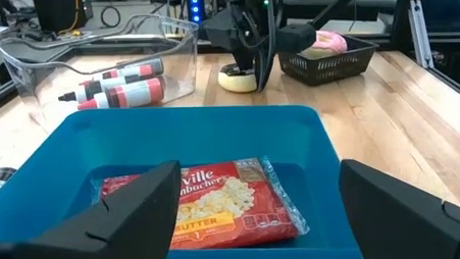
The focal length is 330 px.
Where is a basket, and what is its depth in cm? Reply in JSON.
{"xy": [316, 71], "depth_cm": 54.6}
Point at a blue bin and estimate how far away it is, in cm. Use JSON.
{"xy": [108, 142], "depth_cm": 35.6}
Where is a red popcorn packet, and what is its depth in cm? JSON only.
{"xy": [237, 211], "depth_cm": 27.8}
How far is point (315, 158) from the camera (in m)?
0.317
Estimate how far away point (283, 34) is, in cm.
45.5
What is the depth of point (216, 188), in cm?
30.3
